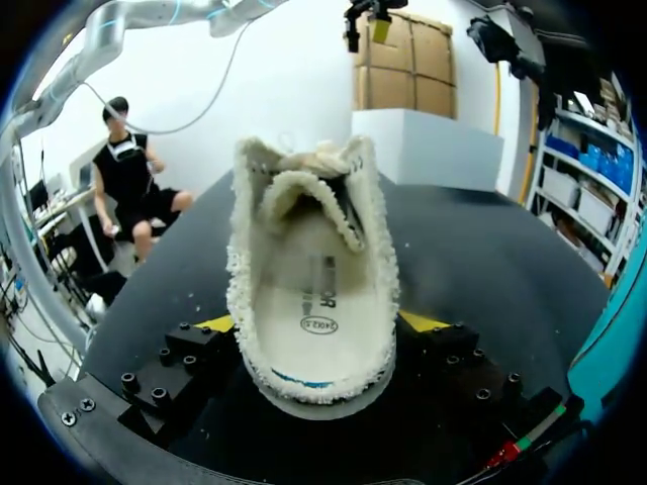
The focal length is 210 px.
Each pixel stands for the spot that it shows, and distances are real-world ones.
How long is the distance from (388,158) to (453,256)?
10.78 inches

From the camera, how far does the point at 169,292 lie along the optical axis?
0.14 m

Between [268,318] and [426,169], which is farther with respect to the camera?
[426,169]

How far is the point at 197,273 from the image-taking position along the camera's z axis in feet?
0.54

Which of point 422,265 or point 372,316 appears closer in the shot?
point 372,316

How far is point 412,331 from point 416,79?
166.6 cm

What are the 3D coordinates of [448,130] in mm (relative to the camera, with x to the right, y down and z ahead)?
(235, -205, 315)

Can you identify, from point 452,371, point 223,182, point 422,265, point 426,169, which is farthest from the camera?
point 223,182

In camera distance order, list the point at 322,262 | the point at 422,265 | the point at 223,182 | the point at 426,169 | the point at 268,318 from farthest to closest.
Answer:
1. the point at 223,182
2. the point at 426,169
3. the point at 422,265
4. the point at 322,262
5. the point at 268,318

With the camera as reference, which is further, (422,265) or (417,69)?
(417,69)

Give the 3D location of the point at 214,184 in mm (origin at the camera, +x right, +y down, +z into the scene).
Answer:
(-229, -117, 402)

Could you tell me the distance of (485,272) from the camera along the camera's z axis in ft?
0.53

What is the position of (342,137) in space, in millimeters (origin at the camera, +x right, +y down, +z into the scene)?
(133, -720, 1398)

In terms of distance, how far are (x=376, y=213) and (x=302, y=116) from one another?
1.48m

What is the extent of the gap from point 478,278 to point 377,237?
135mm

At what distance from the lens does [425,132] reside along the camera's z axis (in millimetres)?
318

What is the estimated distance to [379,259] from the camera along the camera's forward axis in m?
0.09

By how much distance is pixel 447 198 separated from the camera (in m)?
0.32

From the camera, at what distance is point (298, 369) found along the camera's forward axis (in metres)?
0.07

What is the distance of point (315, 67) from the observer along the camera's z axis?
112.7 cm

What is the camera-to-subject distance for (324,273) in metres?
0.13

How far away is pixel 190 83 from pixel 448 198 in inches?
72.02

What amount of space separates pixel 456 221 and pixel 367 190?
20.8cm
